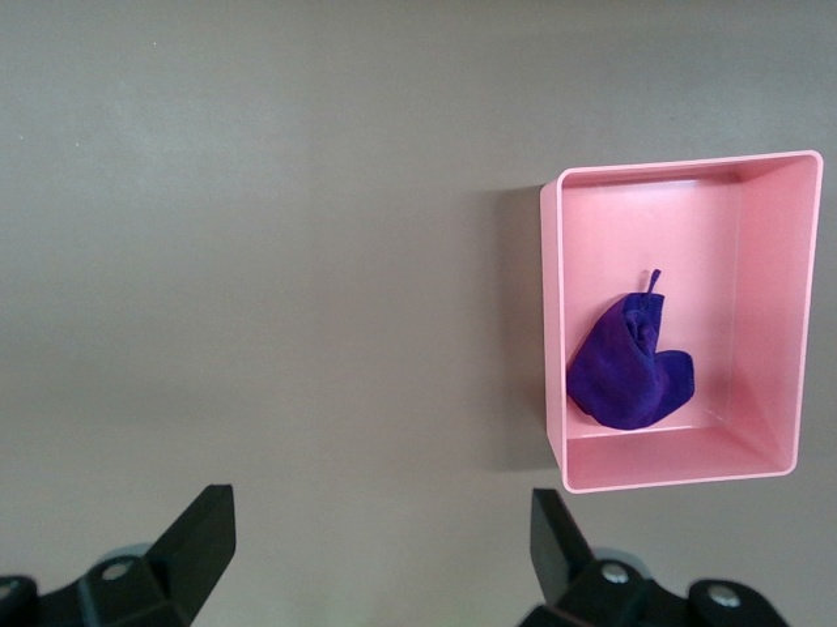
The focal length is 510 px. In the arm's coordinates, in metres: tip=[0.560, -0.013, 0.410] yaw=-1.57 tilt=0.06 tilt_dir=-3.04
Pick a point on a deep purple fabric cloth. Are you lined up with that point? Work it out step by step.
Deep purple fabric cloth: pixel (625, 384)
Spot straight below the gripper: (406, 302)
Offset right in the image: about 0.232 m
Offset up in the image: about -0.084 m
Image right, in the arm's axes = (cos(yaw), sin(yaw)) = (cos(-1.57), sin(-1.57)) = (0.001, -1.000)
Image up, in the arm's axes = (-sin(yaw), cos(yaw)) = (1.000, 0.001)
Move = offset right * image right + offset up * image up = 0.232 * (0.001, -1.000) + (-0.084) * (1.000, 0.001) = (-0.084, -0.232) m
Goal = tip + move = (0.560, -0.013) + (-0.084, -0.232) = (0.476, -0.245) m
Length of the move = sqrt((-0.084)^2 + (-0.232)^2) = 0.247 m
Lined up (within 0.02 m)? 0.247 >= 0.02, so no
